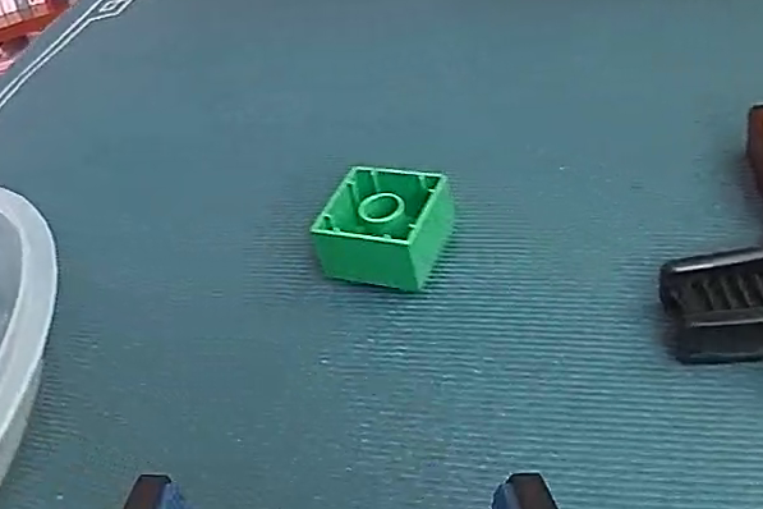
Prompt: 2 cm: is the green brick at (384,227) wider than that?
Response: Yes

